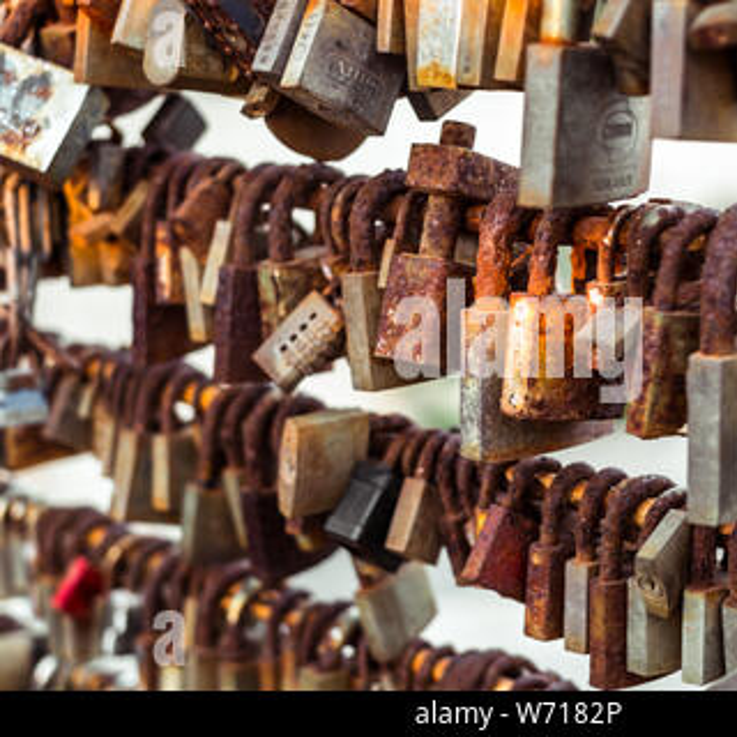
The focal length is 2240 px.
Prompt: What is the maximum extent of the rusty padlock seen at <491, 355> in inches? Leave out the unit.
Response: 2.9

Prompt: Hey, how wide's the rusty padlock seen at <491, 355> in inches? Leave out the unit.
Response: 1.7

